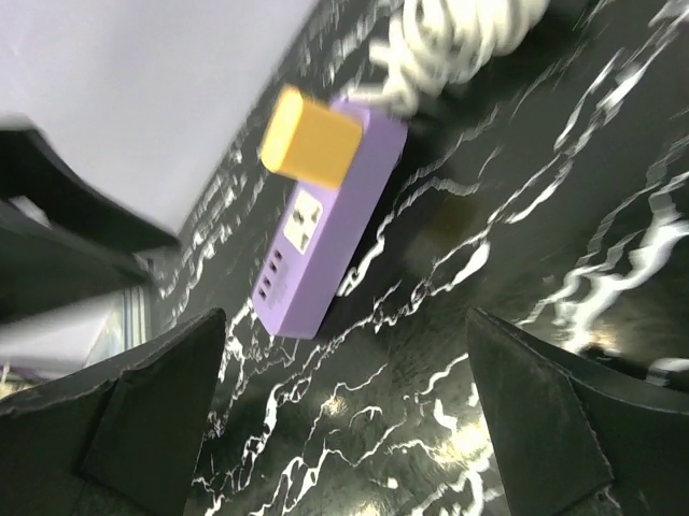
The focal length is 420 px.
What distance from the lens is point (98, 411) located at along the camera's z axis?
0.243 feet

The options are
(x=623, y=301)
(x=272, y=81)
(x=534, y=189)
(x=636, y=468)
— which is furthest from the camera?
(x=272, y=81)

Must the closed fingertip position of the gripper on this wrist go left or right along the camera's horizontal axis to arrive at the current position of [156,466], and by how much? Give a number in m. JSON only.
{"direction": "left", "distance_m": 0.043}

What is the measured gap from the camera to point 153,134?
515 mm

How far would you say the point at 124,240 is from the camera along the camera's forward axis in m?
0.275

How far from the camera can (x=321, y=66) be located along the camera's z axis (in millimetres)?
376

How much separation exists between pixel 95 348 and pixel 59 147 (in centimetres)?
37.7

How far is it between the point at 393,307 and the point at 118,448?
18.1 cm

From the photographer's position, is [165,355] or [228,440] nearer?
[165,355]

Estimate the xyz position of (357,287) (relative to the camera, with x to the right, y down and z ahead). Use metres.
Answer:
(0.006, 0.016, 0.274)

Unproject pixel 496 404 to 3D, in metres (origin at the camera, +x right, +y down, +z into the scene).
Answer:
(0.042, 0.040, 0.118)

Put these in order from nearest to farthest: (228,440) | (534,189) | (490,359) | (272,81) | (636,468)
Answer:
(636,468) < (490,359) < (534,189) < (228,440) < (272,81)

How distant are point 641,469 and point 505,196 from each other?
0.166m

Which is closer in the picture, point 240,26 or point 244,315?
point 244,315

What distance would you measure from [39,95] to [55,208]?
280 mm

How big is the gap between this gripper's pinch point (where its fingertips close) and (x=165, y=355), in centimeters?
6.4

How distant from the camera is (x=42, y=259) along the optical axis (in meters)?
0.192

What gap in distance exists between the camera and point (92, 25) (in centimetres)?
41.9

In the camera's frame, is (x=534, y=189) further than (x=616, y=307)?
Yes

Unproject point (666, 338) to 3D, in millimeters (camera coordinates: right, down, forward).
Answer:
(114, 27, 149)

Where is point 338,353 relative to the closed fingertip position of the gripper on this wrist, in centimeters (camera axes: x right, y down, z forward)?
(-0.5, 3.9, 12.4)

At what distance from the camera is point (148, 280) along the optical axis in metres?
0.212

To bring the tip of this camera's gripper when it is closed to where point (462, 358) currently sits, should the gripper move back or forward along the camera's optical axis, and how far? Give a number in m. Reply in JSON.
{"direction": "forward", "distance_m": 0.057}

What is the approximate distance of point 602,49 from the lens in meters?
0.191

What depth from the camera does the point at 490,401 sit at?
124 mm

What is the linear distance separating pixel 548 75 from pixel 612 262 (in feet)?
0.334

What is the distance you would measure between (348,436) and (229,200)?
295mm
